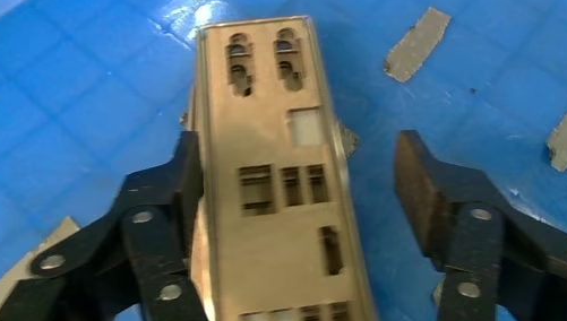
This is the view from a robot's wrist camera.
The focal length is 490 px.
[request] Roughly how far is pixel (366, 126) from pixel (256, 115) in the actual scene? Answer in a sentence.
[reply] In the real scene, pixel (366, 126) and pixel (256, 115) are separated by 0.05 meters, point to point.
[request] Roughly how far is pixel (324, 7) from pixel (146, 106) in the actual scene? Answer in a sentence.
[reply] In the real scene, pixel (324, 7) and pixel (146, 106) are separated by 0.09 meters, point to point.
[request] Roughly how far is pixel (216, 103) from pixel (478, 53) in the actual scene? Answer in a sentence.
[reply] In the real scene, pixel (216, 103) and pixel (478, 53) are separated by 0.11 meters, point to point.
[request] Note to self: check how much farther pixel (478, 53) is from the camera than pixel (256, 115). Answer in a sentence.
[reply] The camera's distance to pixel (478, 53) is greater than its distance to pixel (256, 115) by 0.04 meters.
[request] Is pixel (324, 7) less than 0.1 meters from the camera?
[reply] No.
